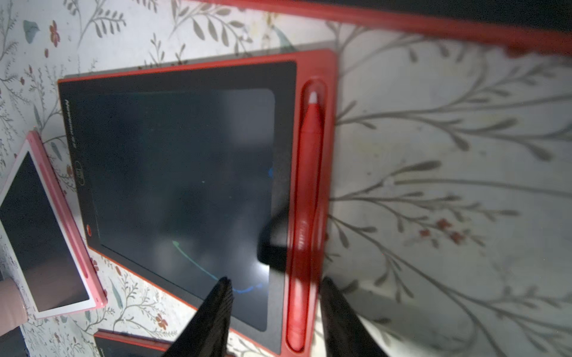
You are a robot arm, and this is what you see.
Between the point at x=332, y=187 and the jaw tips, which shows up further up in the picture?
The point at x=332, y=187.
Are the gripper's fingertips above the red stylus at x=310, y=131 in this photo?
No.
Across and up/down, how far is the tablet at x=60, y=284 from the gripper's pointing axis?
Left by 272mm, down by 138mm.
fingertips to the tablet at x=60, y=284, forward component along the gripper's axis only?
101mm.
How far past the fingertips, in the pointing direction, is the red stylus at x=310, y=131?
15mm.
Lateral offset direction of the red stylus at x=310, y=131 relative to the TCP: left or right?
Right.
